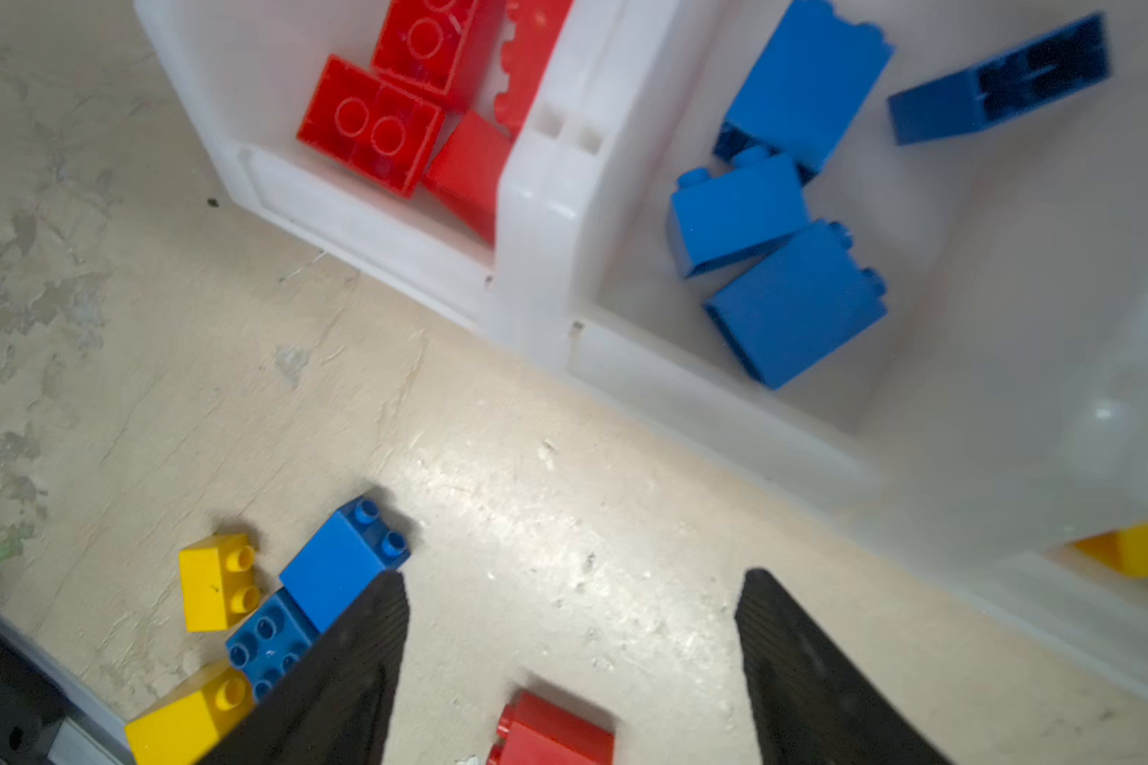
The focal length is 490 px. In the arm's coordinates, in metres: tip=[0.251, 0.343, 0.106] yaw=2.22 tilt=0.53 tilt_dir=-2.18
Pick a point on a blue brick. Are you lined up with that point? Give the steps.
Blue brick: at (798, 306)
Where the gripper would land: (610, 479)
Offset right in the image ≈ 0.058 m
Offset up in the image ≈ 0.058 m
Image right, in the arm's axes = (cos(yaw), sin(yaw)) = (cos(2.22), sin(2.22)) = (-0.605, 0.797)
Image up, in the arm's axes = (-sin(yaw), cos(yaw)) = (-0.797, -0.605)
Move = offset right × image right + offset up × image up = 0.058 × (-0.605, 0.797) + 0.058 × (-0.797, -0.605) = (-0.081, 0.011) m
New position = tip + move = (0.251, 0.343) + (-0.081, 0.011) = (0.170, 0.354) m
Length of the move = √((-0.081)² + 0.011²) = 0.082 m
Lined up (within 0.02 m)? 0.082 ≥ 0.02, so no
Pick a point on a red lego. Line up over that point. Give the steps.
Red lego: at (372, 126)
Where the gripper would land: (610, 479)
Offset right in the image ≈ -0.082 m
Offset up in the image ≈ 0.121 m
Image right, in the arm's axes = (cos(yaw), sin(yaw)) = (cos(2.22), sin(2.22)) = (-0.605, 0.797)
Image up, in the arm's axes = (-sin(yaw), cos(yaw)) = (-0.797, -0.605)
Move = offset right × image right + offset up × image up = -0.082 × (-0.605, 0.797) + 0.121 × (-0.797, -0.605) = (-0.047, -0.139) m
New position = tip + move = (0.251, 0.343) + (-0.047, -0.139) = (0.204, 0.204) m
Length of the move = √((-0.047)² + (-0.139)²) = 0.147 m
Already lined up (within 0.02 m)? 0.147 ≥ 0.02, so no
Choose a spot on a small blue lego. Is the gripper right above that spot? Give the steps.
Small blue lego: at (966, 102)
Where the gripper would land: (610, 479)
Offset right in the image ≈ 0.098 m
Offset up in the image ≈ 0.106 m
Image right, in the arm's axes = (cos(yaw), sin(yaw)) = (cos(2.22), sin(2.22)) = (-0.605, 0.797)
Image up, in the arm's axes = (-sin(yaw), cos(yaw)) = (-0.797, -0.605)
Move = offset right × image right + offset up × image up = 0.098 × (-0.605, 0.797) + 0.106 × (-0.797, -0.605) = (-0.144, 0.014) m
New position = tip + move = (0.251, 0.343) + (-0.144, 0.014) = (0.107, 0.357) m
Length of the move = √((-0.144)² + 0.014²) = 0.145 m
Lined up (within 0.02 m)? 0.145 ≥ 0.02, so no
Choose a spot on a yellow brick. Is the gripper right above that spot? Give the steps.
Yellow brick: at (219, 560)
Where the gripper would land: (610, 479)
Offset right in the image ≈ -0.157 m
Offset up in the image ≈ -0.033 m
Image right, in the arm's axes = (cos(yaw), sin(yaw)) = (cos(2.22), sin(2.22)) = (-0.605, 0.797)
Image up, in the arm's axes = (-sin(yaw), cos(yaw)) = (-0.797, -0.605)
Move = offset right × image right + offset up × image up = -0.157 × (-0.605, 0.797) + (-0.033) × (-0.797, -0.605) = (0.121, -0.105) m
New position = tip + move = (0.251, 0.343) + (0.121, -0.105) = (0.372, 0.238) m
Length of the move = √(0.121² + (-0.105)²) = 0.160 m
Lined up (within 0.02 m)? 0.160 ≥ 0.02, so no
